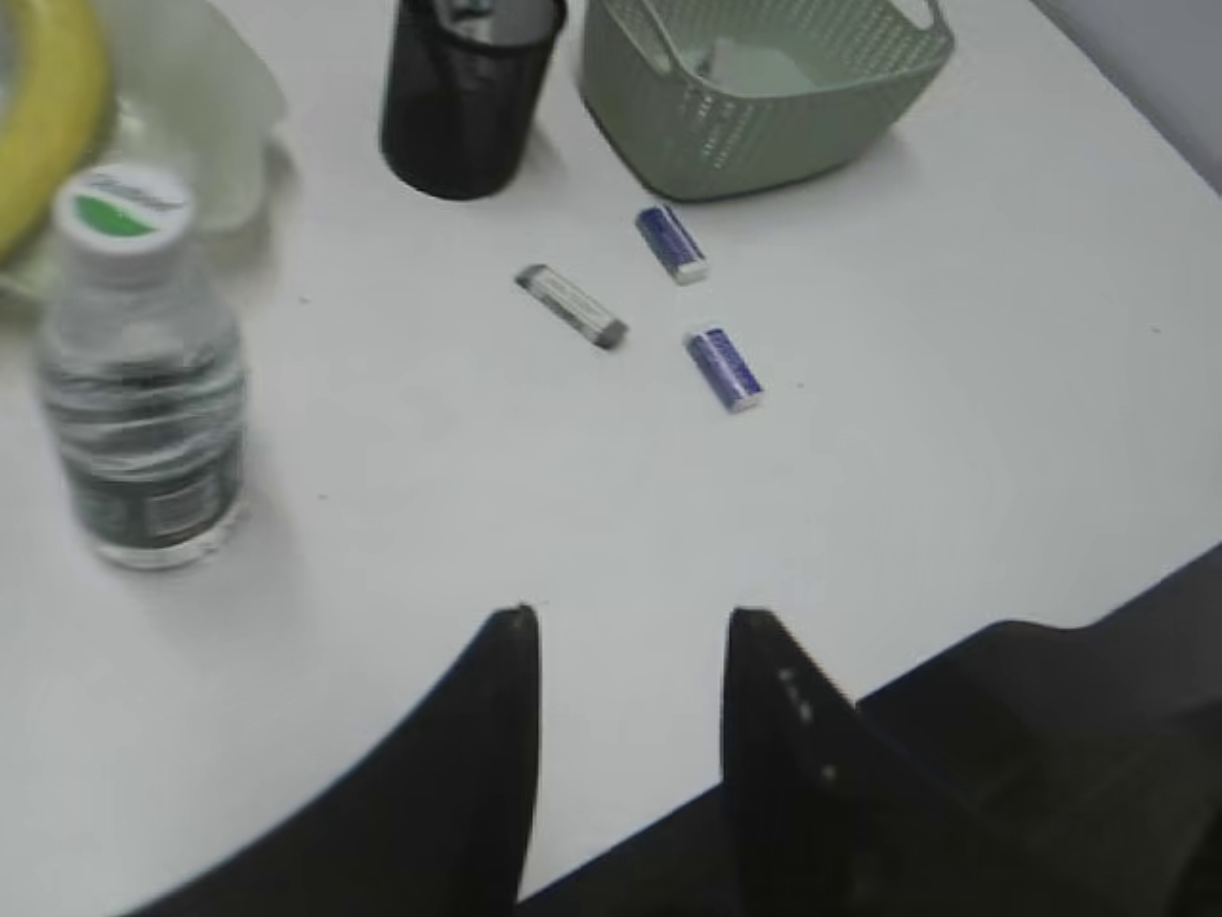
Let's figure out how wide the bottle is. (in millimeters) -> It measures about 58 mm.
